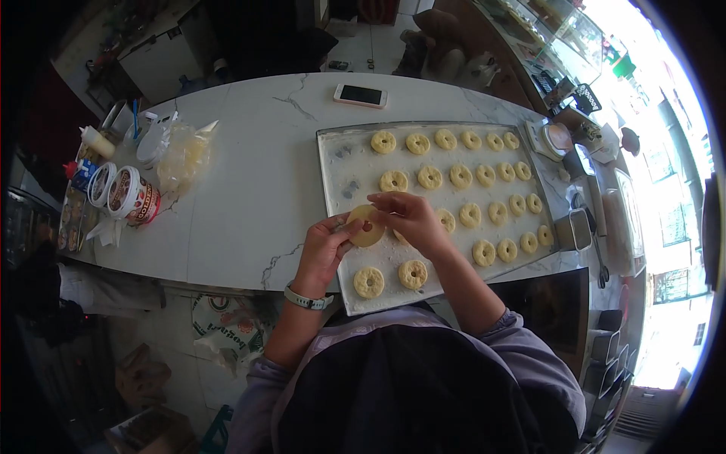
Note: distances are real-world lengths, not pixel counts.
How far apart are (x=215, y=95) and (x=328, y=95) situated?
0.372 m

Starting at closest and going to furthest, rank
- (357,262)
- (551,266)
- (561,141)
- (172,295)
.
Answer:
(357,262)
(551,266)
(561,141)
(172,295)

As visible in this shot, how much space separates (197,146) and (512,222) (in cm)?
77.8

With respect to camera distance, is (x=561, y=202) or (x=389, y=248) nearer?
(x=389, y=248)

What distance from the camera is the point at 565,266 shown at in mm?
510

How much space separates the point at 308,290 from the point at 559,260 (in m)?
0.694

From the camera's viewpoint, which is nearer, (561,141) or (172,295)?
(561,141)

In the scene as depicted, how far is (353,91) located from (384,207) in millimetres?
392

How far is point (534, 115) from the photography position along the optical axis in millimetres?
654

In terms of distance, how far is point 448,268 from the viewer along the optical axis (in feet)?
1.038

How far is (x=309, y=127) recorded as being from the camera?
20.13 inches

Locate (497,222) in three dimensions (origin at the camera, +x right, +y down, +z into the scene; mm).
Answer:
(329, -23, 505)

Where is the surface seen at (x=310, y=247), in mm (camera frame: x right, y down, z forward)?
(-78, 23, 338)

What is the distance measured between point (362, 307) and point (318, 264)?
16.9cm

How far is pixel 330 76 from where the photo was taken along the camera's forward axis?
559mm

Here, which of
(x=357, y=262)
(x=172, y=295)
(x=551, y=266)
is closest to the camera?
(x=357, y=262)

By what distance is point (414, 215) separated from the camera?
32.4 cm

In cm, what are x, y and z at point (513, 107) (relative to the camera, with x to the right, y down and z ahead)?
(54.1, -45.0, 62.7)

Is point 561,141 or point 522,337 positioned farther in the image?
point 561,141

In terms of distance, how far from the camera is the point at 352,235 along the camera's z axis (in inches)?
13.38

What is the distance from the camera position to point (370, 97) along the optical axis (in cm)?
54.3

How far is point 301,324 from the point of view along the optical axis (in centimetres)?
31.6

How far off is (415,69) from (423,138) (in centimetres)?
138.6
